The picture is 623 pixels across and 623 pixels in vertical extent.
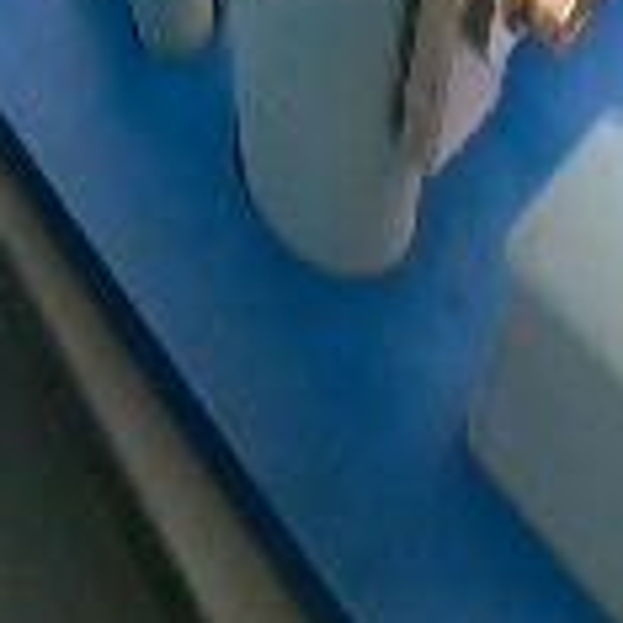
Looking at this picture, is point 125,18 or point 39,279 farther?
point 39,279

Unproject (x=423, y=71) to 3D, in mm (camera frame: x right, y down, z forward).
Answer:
(17, -28, 127)

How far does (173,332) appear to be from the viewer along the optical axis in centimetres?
17.3

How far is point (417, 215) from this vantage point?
0.593 feet

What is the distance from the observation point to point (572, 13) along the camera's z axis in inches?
4.42

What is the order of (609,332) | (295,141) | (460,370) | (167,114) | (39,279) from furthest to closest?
(39,279)
(167,114)
(460,370)
(295,141)
(609,332)

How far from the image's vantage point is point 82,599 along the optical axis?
16.7cm

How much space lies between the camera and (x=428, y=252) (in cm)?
17.7

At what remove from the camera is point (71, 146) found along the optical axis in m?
0.191

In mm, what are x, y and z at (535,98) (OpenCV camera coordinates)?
(51, -37, 190)

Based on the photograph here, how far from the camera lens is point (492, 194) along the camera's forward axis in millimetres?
182

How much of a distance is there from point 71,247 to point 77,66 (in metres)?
0.035

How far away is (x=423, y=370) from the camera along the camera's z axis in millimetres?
168

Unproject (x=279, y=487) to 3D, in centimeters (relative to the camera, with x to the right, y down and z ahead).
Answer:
(-0.6, 2.4, 16.1)

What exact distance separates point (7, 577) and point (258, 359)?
0.181 ft

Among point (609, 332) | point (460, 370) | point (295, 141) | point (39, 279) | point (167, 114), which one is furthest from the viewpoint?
point (39, 279)

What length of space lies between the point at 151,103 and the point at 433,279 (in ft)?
0.242

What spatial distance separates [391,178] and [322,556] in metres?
0.053

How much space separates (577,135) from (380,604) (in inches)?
3.52

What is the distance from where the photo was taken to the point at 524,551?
0.154 metres

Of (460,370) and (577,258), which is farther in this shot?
(460,370)

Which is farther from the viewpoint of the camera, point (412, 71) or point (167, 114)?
point (167, 114)
